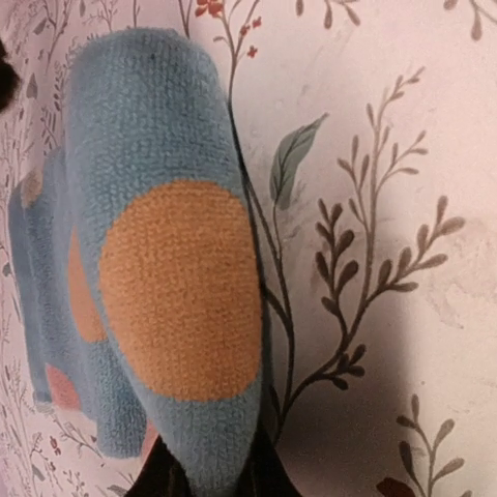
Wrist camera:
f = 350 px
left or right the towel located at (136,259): Left
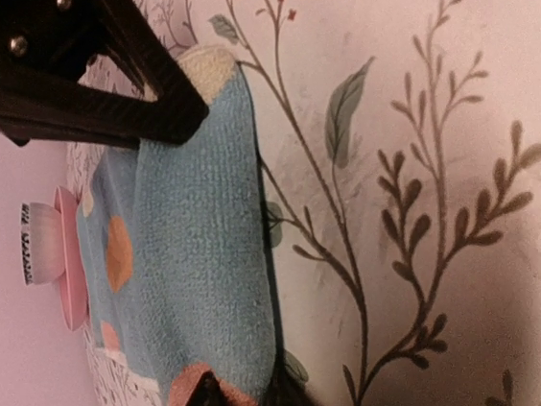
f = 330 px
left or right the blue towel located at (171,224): Left
